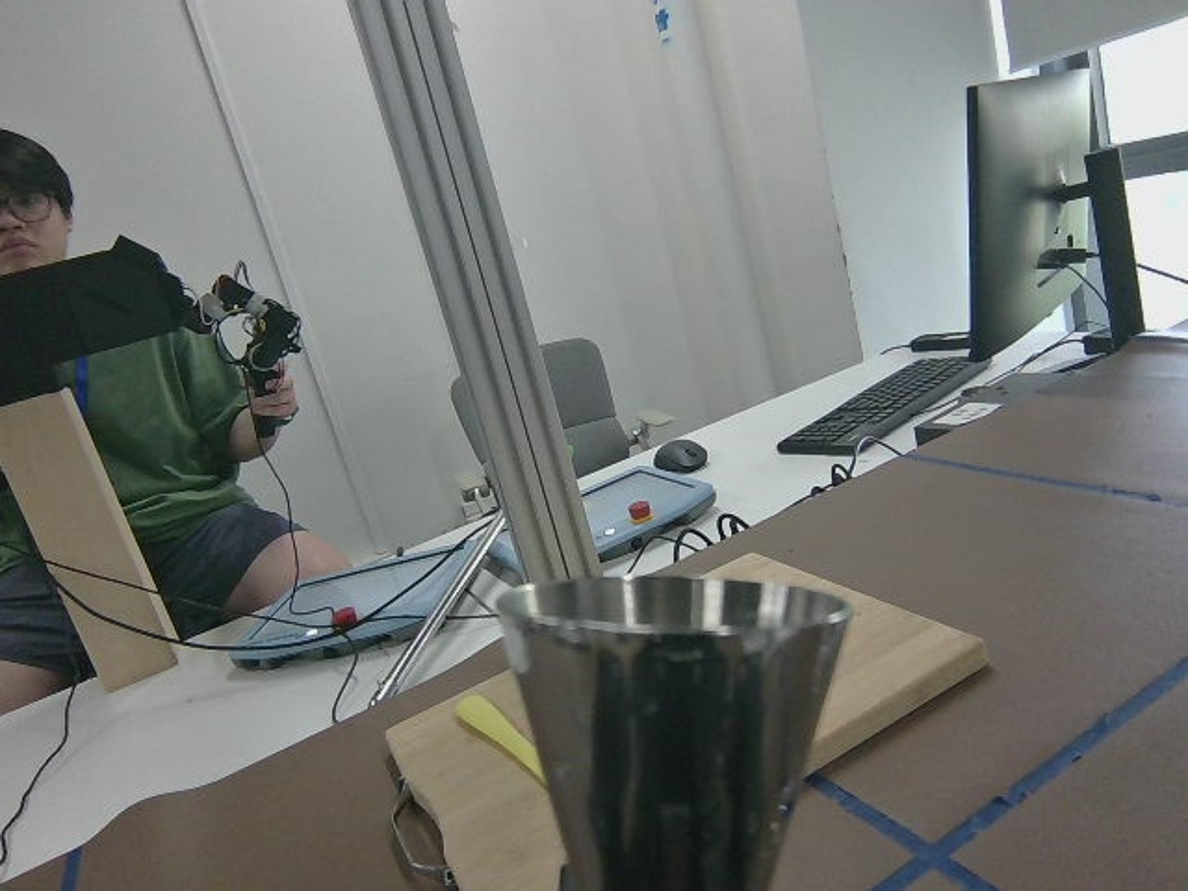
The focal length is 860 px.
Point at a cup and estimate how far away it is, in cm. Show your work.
Pixel: (671, 724)
Endpoints: (533, 733), (813, 733)
Size in the image = 813 − 533 = 280 px
True size ≈ 5.5 cm
Distance = focal length × true size ÷ size in the image = 860 × 5.5 ÷ 280 = 16.9 cm
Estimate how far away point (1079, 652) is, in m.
0.511
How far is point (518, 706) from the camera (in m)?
0.587
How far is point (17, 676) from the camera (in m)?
1.253
